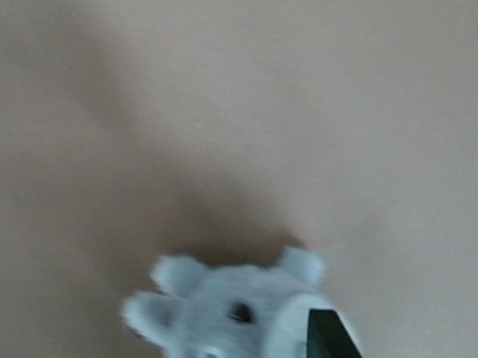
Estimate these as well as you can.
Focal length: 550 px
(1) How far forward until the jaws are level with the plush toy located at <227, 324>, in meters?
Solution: 0.043 m ahead.
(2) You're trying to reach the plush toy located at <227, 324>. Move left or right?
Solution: Right for the plush toy located at <227, 324>.
